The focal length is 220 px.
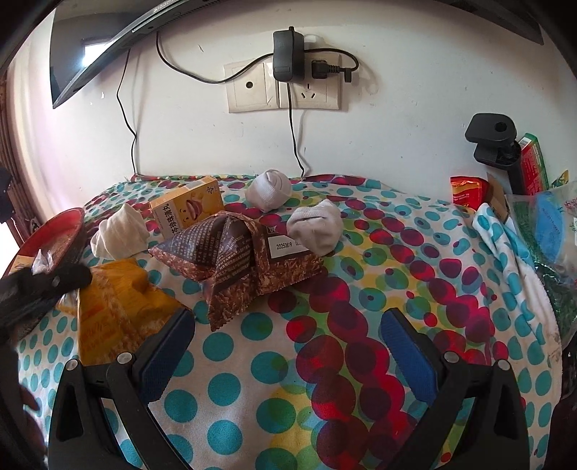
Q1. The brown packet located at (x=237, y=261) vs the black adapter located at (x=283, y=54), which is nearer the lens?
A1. the brown packet

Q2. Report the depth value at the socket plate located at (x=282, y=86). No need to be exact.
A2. 26 cm

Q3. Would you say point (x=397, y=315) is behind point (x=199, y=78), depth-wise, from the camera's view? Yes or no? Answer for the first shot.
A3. no

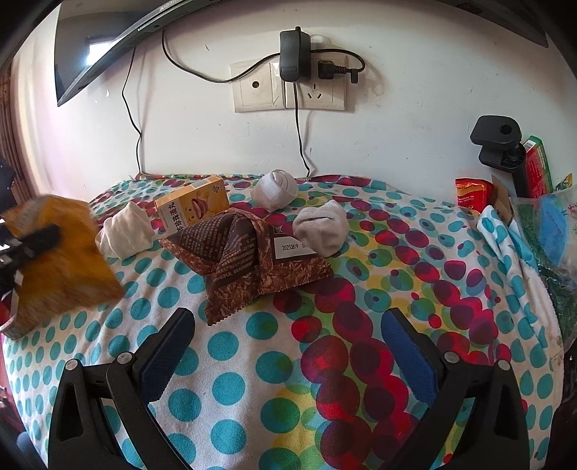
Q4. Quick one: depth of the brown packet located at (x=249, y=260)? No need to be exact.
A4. 14 cm

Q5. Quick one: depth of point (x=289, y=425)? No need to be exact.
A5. 9 cm

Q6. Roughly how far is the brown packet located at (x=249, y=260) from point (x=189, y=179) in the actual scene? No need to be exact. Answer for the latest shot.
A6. 33 cm

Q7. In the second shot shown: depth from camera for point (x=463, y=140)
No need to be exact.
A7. 23 cm

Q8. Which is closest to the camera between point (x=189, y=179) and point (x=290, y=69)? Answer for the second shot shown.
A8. point (x=290, y=69)

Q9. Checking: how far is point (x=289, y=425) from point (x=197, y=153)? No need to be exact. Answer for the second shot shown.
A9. 42 cm

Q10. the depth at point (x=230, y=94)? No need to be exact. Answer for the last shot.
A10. 29 cm

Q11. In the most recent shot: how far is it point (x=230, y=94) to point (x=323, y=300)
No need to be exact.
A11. 32 cm

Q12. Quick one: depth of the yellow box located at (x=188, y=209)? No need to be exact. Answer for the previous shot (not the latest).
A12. 24 cm

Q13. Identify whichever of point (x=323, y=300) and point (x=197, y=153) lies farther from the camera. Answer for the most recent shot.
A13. point (x=197, y=153)

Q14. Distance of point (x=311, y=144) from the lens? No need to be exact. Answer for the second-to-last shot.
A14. 31 cm

